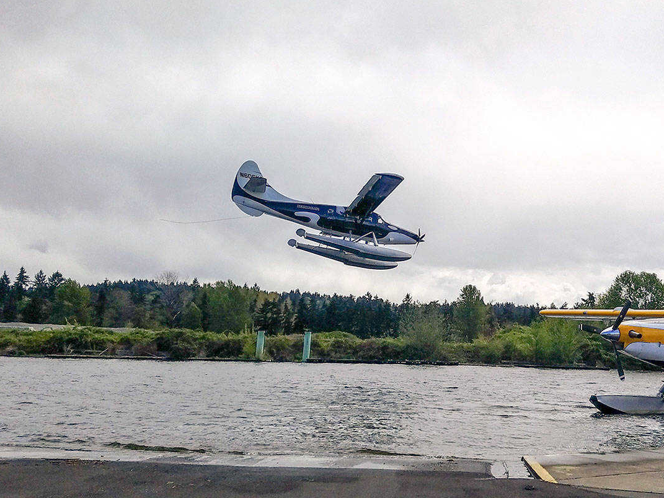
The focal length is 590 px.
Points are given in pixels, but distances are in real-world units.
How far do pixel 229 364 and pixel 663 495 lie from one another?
5494cm

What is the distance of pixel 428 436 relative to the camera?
14.6m

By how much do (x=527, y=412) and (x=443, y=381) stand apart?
1880 centimetres

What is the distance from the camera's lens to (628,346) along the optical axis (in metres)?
18.4

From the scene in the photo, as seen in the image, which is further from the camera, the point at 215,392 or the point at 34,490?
the point at 215,392

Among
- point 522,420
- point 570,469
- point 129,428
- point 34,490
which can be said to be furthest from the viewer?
point 522,420

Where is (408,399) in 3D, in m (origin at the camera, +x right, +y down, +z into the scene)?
(3.33, 6.56, 25.76)

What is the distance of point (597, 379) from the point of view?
4761 centimetres

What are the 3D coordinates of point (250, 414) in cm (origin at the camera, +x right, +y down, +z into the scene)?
(-255, 522, 1860)

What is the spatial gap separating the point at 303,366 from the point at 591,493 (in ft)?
171

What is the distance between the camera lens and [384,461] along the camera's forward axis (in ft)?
31.4

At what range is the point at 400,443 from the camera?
13.4m

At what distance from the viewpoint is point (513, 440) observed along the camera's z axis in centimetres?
1380

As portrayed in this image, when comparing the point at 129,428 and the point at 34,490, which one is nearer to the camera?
the point at 34,490

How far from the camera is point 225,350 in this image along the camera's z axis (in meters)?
70.9

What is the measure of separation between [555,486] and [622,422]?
1273 centimetres

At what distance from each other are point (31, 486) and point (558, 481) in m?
6.35

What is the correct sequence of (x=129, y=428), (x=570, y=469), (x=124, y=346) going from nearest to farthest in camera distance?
(x=570, y=469)
(x=129, y=428)
(x=124, y=346)

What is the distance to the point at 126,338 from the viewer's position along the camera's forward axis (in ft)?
224

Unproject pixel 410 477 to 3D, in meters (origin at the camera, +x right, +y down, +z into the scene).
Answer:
(1.03, 3.00, 7.74)

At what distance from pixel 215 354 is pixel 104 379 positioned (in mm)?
37069

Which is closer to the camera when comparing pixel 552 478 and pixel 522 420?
pixel 552 478

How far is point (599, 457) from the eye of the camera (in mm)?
9715
